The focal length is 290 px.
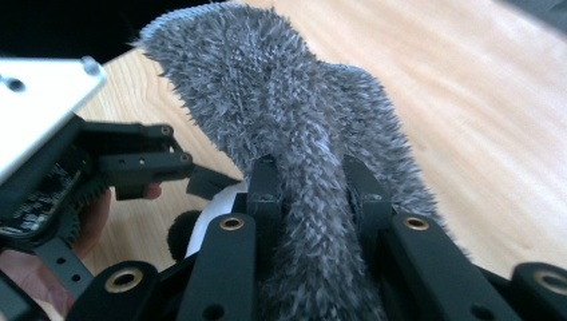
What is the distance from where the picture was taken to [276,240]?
0.249 feet

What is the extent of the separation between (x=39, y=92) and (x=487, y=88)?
0.321 metres

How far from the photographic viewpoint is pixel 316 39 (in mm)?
324

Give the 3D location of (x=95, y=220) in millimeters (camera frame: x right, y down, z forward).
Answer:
(-117, 37, 180)

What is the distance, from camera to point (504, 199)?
219 millimetres

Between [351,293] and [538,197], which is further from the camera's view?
[538,197]

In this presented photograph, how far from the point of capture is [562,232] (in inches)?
8.05

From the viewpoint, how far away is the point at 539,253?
0.200m

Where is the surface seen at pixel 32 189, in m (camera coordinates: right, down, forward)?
(-0.092, 0.011, 0.106)

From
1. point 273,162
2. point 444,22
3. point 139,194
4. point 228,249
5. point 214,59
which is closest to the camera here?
point 228,249

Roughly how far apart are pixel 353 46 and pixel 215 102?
0.816 ft

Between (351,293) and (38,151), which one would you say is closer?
(351,293)

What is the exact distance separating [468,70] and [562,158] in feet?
0.350

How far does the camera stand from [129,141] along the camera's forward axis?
6.66 inches

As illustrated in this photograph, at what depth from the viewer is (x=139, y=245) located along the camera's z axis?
24.5 centimetres

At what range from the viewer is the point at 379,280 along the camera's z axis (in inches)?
2.87

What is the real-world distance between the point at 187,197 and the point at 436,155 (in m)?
0.217

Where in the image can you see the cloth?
(268, 87)
